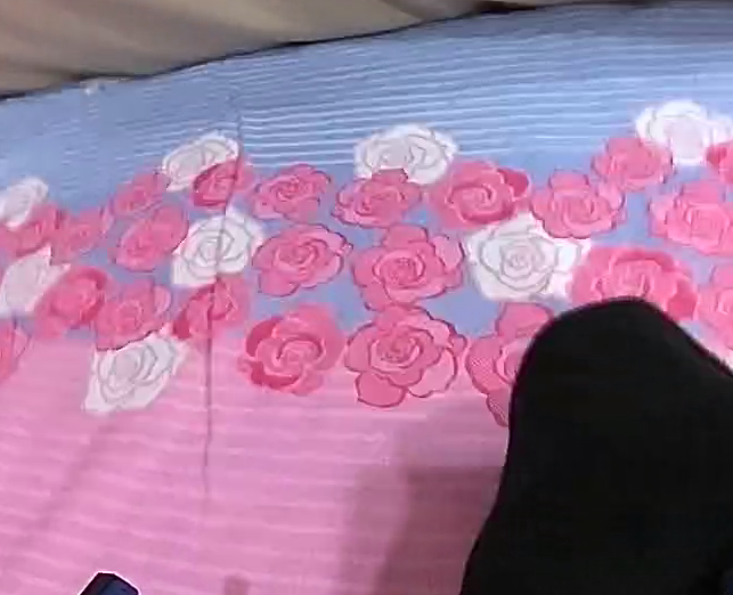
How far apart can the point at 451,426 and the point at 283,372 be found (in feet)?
0.17

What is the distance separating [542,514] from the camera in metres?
0.13

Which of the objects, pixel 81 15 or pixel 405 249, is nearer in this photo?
pixel 405 249

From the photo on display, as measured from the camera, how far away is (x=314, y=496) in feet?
0.53

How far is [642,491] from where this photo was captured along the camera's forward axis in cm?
12.9

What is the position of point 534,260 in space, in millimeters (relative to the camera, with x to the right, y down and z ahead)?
(48, -11, 198)

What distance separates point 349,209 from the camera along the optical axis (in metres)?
0.23

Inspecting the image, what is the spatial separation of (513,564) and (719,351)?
81 mm

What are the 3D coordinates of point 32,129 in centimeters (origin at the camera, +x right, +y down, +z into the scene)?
(-18.9, -9.7, 35.7)

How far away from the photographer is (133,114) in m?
0.33

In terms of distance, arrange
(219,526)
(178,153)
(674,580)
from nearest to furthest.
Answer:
(674,580)
(219,526)
(178,153)

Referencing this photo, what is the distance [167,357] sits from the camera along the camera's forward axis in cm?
20.5

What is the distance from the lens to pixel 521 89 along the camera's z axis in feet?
0.85

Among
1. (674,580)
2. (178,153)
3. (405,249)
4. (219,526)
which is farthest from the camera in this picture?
(178,153)

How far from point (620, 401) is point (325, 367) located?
80 millimetres

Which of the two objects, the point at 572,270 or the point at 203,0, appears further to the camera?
the point at 203,0

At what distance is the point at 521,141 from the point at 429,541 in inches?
5.83

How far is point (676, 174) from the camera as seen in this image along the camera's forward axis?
210 mm

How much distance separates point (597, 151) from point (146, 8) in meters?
0.22

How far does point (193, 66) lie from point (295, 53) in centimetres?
6.3

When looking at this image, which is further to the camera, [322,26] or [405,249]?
[322,26]

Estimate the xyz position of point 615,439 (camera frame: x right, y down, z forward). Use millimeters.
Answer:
(52, 29, 138)

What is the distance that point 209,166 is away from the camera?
27.4 cm
